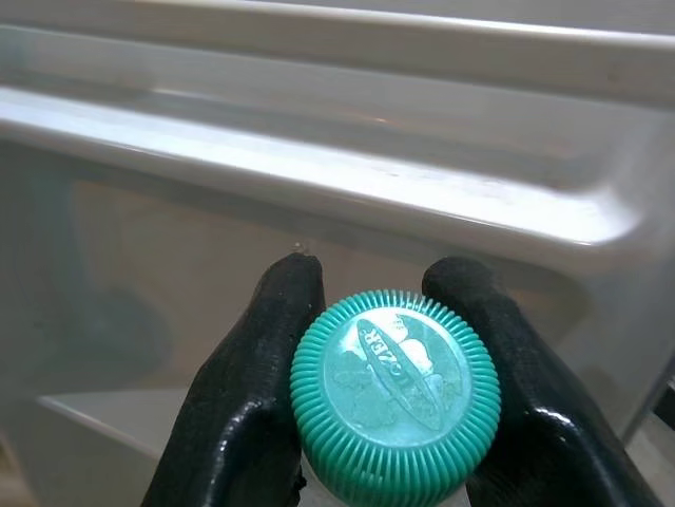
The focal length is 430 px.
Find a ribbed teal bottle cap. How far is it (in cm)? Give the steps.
Position in the image: (394, 388)
Opposite edges: (292, 398), (499, 398)
Span in pixels = 499 − 292 = 207 px
Actual span ≈ 3.0 cm
Distance = focal length × actual span ÷ span in pixels = 430 × 3.0 ÷ 207 = 6.2 cm
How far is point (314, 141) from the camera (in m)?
0.152
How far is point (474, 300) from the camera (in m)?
0.076
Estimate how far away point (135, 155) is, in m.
0.167
